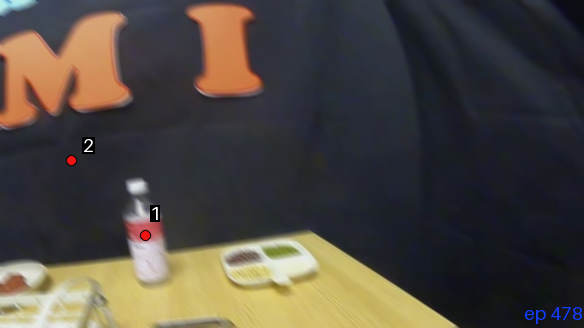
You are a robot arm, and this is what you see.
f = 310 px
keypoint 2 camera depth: 577 millimetres
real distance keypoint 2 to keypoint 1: 352 millimetres
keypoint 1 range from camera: 415 millimetres
